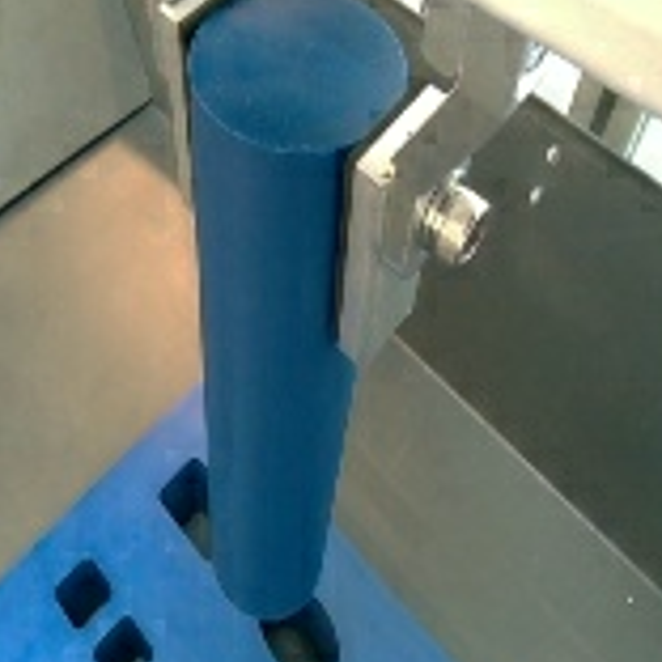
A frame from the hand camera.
Which has the lower depth value, the spot at (269,350) or the spot at (651,541)?
spot at (269,350)
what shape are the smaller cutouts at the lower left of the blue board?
roughly square with rounded corners
What's the z-distance of the spot at (150,566) from the camera? In centimetres, please. Digits only.
32.0
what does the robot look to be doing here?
likely inserting a peg into a hole, or pulling it out
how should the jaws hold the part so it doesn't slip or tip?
squeeze firmly from both sides, keep it upright
